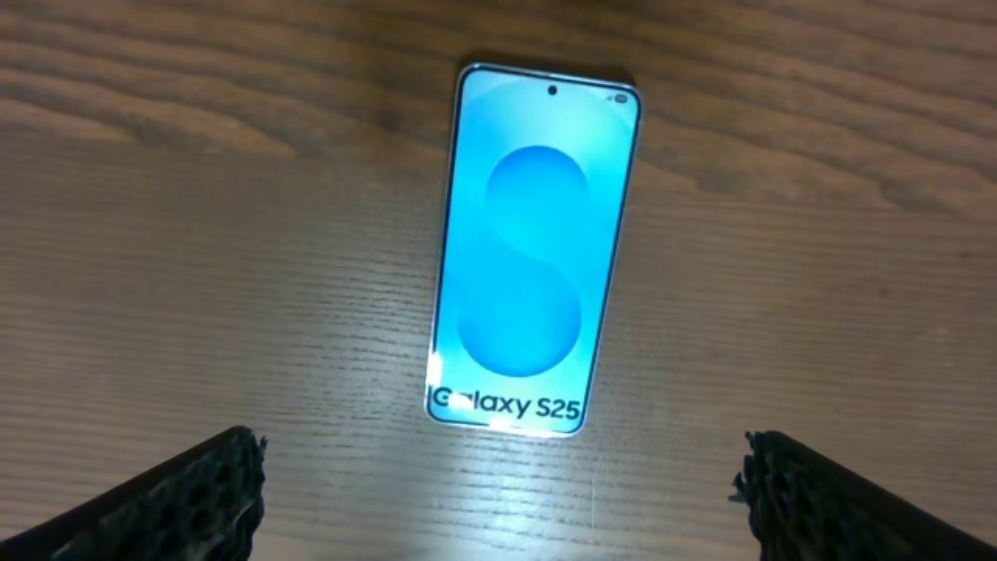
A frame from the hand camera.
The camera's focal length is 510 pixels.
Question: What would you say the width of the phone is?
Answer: Roughly 0.068 meters.

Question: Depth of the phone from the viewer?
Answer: Roughly 0.188 meters.

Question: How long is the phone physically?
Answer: Roughly 0.146 meters.

